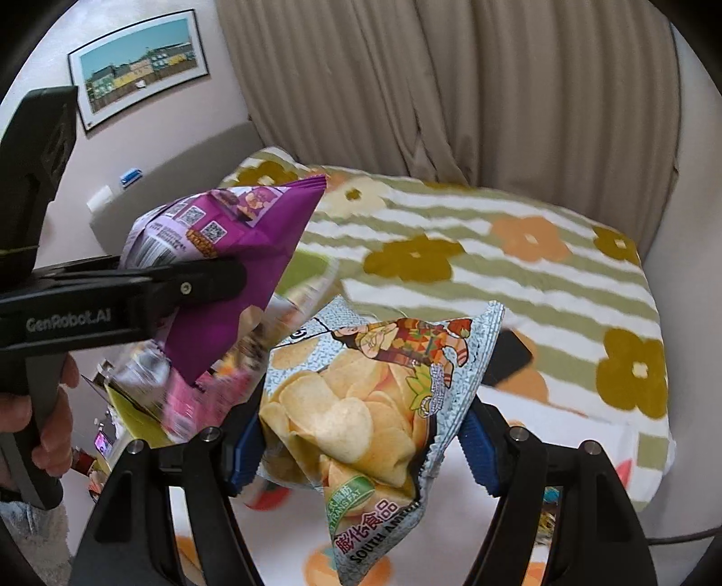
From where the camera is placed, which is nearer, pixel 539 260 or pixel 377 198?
pixel 539 260

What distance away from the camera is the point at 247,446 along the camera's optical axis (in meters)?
0.08

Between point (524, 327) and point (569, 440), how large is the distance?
1.289 feet

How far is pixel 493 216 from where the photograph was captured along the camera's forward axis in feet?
2.97

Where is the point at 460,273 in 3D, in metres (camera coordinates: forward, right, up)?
(0.751, 0.281, 0.096)

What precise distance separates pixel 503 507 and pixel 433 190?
46.98 inches

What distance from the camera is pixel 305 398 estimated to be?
87 millimetres

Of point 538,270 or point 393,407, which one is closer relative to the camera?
point 393,407

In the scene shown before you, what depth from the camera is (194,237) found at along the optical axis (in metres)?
0.11

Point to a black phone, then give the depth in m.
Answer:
(510, 360), 0.557 m

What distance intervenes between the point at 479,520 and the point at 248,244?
341mm

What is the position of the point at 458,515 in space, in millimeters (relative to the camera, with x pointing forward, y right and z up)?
(229, 108, -233)

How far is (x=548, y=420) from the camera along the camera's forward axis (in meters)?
0.28

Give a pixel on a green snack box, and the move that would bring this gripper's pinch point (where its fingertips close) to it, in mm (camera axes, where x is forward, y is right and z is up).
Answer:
[135,414], offset (129, -306, -108)

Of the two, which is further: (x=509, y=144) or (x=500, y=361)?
(x=509, y=144)

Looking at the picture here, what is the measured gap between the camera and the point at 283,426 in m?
0.08

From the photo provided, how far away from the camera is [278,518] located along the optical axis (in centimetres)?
25.0

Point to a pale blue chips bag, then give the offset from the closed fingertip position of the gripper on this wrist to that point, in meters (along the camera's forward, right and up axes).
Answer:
(374, 405), offset (-0.047, 0.003, 0.006)

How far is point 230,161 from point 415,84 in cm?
105.3

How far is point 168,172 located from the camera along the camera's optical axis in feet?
3.27
